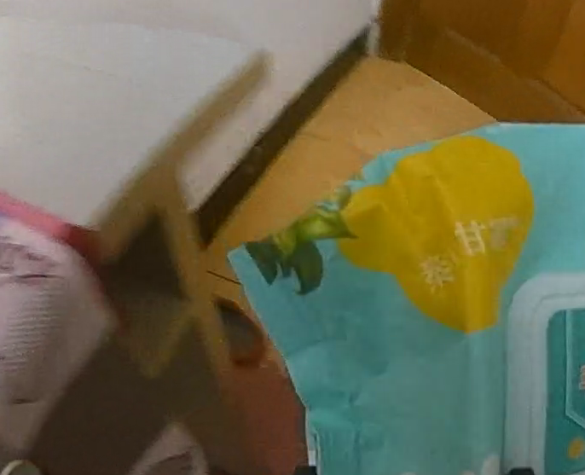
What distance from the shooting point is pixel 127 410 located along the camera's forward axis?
234mm

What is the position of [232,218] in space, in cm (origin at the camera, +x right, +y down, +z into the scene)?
(-14.1, -4.6, 122.0)

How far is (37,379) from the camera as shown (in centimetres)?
18.0

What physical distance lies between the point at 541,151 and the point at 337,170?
120.9cm

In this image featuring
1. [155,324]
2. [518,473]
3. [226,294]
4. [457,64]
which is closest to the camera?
[518,473]

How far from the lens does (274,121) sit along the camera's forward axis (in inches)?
50.13

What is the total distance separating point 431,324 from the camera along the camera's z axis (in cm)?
10.2

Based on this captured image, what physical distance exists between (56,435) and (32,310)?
5.6 centimetres

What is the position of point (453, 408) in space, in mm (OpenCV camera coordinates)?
(33, 35, 100)

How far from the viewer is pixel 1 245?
0.19 m

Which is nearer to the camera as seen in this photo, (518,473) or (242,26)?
(518,473)

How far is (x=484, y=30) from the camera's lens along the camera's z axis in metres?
1.33

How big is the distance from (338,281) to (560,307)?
0.179 feet

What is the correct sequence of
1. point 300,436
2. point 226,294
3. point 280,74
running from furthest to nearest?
1. point 280,74
2. point 226,294
3. point 300,436

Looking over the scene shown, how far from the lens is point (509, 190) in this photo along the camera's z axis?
0.11 metres

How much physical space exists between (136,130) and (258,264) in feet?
0.50

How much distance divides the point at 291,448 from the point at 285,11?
35.61 inches

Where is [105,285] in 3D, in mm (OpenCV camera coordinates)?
(-79, 17, 211)

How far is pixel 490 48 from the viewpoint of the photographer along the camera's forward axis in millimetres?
1346

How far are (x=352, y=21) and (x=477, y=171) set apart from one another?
4.887 ft

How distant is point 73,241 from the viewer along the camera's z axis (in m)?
0.20

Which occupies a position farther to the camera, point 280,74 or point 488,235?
point 280,74
